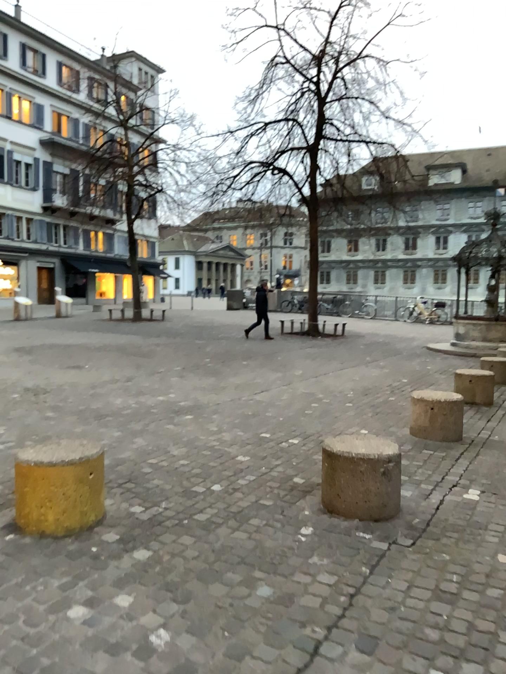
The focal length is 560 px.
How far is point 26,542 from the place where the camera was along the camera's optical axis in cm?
300

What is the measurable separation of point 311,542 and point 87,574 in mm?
1173

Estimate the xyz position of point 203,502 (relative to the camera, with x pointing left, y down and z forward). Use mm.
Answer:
(312, 1105, 3586)

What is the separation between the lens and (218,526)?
10.7 feet

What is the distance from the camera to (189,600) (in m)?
2.50

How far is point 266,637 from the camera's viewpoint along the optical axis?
7.33 feet

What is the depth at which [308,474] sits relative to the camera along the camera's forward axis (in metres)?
4.18

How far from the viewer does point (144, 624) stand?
2.31 metres

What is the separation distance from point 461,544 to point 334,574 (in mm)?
812

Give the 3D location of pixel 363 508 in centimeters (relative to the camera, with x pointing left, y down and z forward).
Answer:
(-67, 106, 335)

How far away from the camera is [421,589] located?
8.51 feet

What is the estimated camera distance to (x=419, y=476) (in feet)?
13.9

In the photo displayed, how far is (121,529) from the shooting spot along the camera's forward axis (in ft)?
10.4

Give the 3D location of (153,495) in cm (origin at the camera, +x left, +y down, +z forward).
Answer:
(65, 109, 370)

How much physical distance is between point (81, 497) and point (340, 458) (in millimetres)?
1504
